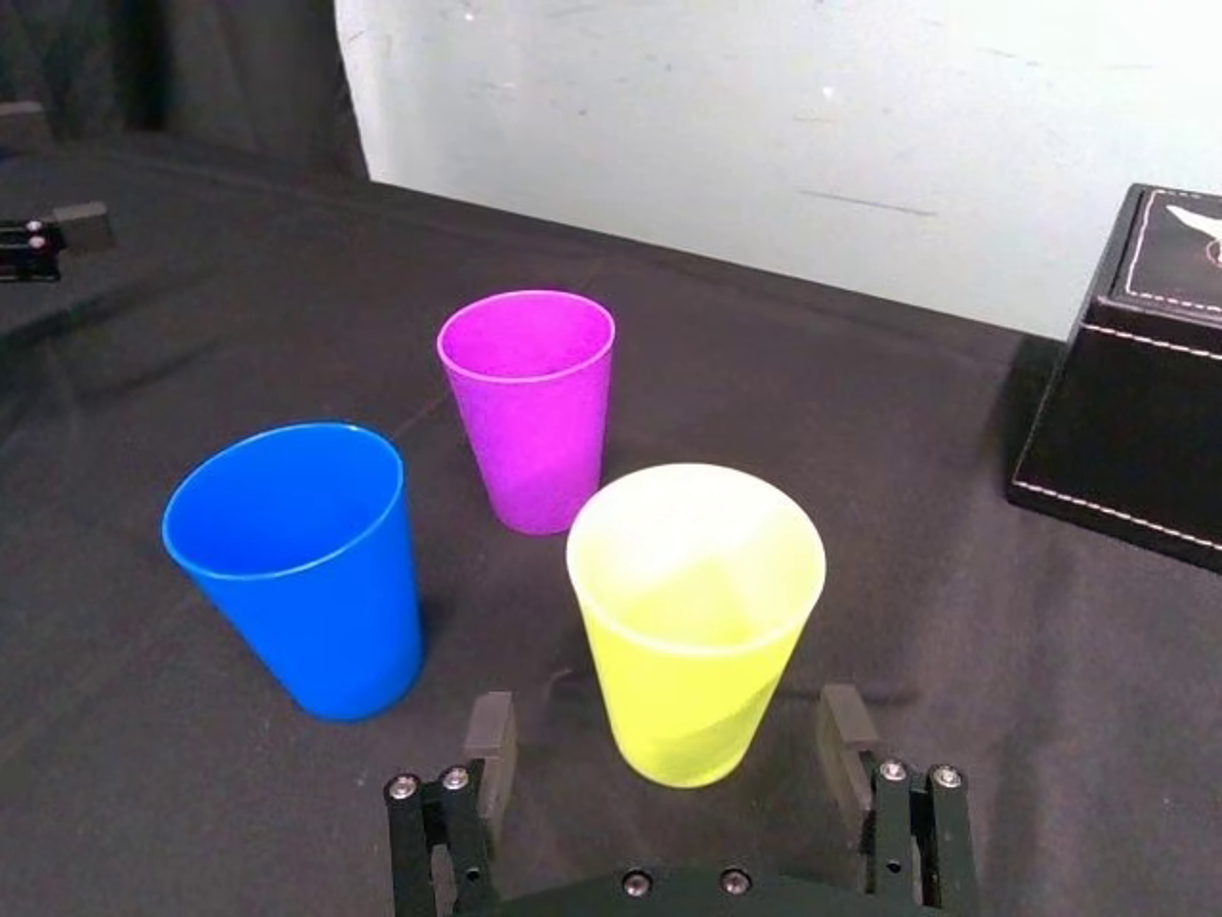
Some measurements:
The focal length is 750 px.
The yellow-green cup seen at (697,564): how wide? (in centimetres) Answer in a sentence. A grasp on the yellow-green cup seen at (697,564) requires a jaw opening of about 5.7 centimeters.
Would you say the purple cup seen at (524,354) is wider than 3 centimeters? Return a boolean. True
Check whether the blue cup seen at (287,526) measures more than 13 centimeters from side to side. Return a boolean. False
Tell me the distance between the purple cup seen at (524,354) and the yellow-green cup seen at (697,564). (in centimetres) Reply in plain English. Straight-line distance, the purple cup seen at (524,354) to the yellow-green cup seen at (697,564): 12.5 centimeters.
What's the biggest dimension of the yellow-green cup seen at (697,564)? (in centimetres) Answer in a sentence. The maximum extent of the yellow-green cup seen at (697,564) is roughly 8.3 centimeters.
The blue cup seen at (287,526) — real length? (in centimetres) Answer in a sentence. Along its longest axis, the blue cup seen at (287,526) measures 9.1 centimeters.
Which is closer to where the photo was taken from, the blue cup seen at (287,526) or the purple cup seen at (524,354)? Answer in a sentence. Depth-wise, of the blue cup seen at (287,526) and the purple cup seen at (524,354), the nearer is the blue cup.
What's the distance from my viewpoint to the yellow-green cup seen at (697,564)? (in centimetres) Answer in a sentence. From the lens, the yellow-green cup seen at (697,564) is about 22.6 centimeters away.
